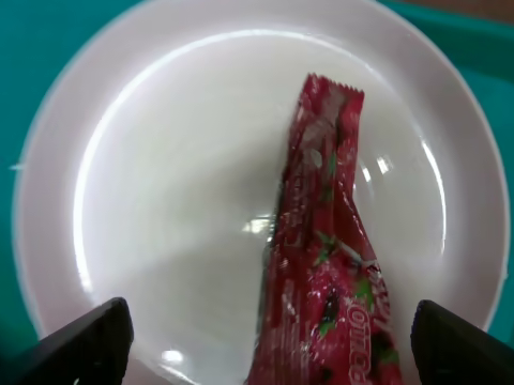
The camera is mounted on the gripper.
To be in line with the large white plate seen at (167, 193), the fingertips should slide 1.8 in left.
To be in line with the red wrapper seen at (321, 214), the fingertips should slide 0.7 in right.
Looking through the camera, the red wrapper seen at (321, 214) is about 4.8 in away.
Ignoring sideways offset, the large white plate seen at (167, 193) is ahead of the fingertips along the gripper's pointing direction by 2.6 in.
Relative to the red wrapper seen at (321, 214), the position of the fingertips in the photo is lower.
